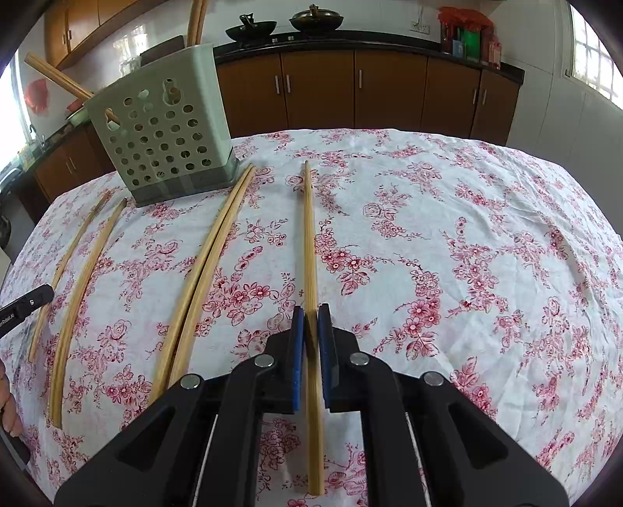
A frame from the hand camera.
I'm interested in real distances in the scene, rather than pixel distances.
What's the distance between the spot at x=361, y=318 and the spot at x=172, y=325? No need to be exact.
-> 4 inches
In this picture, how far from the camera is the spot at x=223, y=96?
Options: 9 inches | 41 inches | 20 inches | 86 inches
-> 41 inches
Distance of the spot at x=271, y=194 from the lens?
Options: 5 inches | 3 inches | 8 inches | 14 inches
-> 8 inches
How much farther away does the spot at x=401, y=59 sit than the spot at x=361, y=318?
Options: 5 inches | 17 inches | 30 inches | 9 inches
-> 30 inches
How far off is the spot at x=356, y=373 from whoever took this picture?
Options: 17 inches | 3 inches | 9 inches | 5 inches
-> 3 inches
